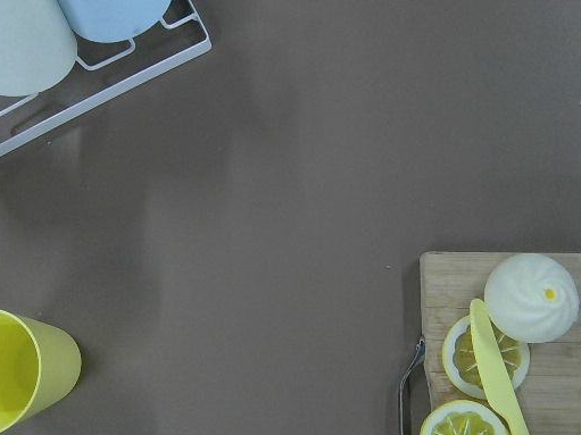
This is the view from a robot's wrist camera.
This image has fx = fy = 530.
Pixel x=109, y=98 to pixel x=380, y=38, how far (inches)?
Around 8.9 in, point to point.
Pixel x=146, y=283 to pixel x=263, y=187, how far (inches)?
Around 4.6 in, point to point.
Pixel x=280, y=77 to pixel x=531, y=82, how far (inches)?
Around 7.8 in, point to point.
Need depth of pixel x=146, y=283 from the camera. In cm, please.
The camera is 40.0 cm from pixel x=146, y=283.
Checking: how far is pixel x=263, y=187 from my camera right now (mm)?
Pixel x=263, y=187 sits about 413 mm away.
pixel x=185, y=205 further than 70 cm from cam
nope
